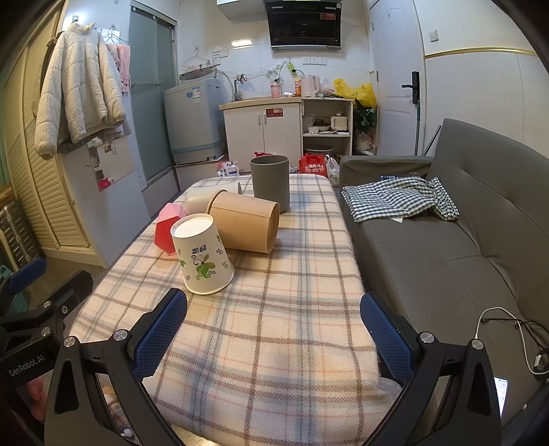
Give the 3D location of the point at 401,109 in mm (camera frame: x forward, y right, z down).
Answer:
(1271, 1018, -967)

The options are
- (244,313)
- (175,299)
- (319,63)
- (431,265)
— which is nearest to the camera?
(175,299)

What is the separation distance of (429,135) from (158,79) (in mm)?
2332

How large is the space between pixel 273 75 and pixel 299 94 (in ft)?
1.291

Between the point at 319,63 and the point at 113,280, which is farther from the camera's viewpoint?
the point at 319,63

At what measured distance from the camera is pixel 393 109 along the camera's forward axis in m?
1.415

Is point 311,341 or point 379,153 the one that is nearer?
point 311,341

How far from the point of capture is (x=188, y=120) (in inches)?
65.24

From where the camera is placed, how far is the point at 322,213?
0.399 metres

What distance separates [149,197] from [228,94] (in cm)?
137.5

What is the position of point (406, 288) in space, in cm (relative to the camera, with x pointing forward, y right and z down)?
(46.6, 34.9, 15.5)

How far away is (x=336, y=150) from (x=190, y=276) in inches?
83.60

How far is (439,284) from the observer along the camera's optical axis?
44.8 cm

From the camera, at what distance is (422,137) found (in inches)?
41.33

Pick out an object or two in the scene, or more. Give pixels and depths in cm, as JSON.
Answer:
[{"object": "sofa", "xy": [445, 261], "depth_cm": 51.2}]

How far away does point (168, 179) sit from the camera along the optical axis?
185.5 cm

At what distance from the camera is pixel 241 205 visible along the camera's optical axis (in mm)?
280

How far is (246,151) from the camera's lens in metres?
1.913
